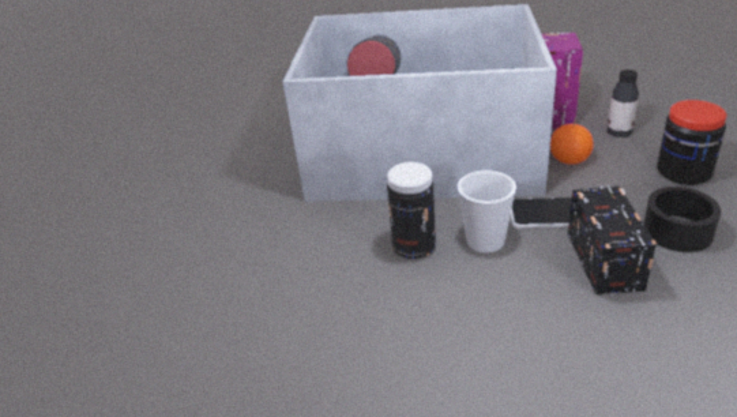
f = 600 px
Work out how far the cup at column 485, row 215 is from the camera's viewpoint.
825 mm

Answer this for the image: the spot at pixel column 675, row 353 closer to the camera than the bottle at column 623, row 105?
yes

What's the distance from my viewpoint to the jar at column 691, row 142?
912 mm

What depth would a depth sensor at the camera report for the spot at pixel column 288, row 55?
1584 mm

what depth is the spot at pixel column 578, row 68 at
1065 mm

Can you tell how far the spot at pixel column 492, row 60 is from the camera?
1148 mm

